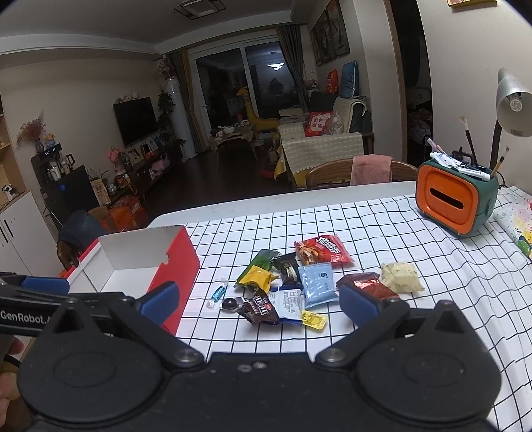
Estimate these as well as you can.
In this image, the depth of the pale blue packet at <316, 276> is roughly 426 millimetres.
The estimated width of the pale blue packet at <316, 276> is 54 millimetres.
Comparing the red bag at <333, 81> with the chocolate packet at <257, 309>, the nearer to the camera is the chocolate packet.
The camera depth at the box at <130, 263> is 586 millimetres.
